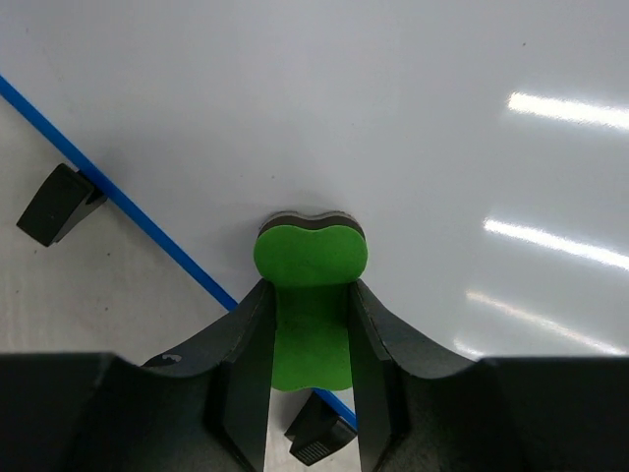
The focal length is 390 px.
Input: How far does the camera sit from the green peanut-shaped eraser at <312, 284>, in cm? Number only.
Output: 13.2
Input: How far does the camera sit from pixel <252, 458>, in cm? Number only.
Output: 7.8
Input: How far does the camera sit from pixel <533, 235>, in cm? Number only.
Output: 13.7
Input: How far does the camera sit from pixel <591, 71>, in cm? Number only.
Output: 11.5
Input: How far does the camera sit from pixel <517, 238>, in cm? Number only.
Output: 13.8
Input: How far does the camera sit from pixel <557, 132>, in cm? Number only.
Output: 12.3
